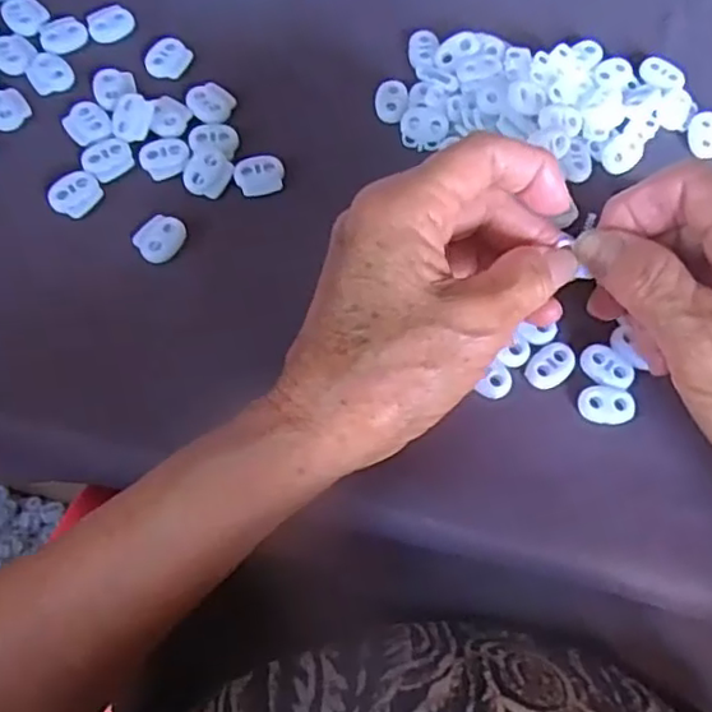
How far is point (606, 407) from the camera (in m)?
0.30
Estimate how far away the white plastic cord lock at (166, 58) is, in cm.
36.1
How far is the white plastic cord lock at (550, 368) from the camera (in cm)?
31.0
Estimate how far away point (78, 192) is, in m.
0.33
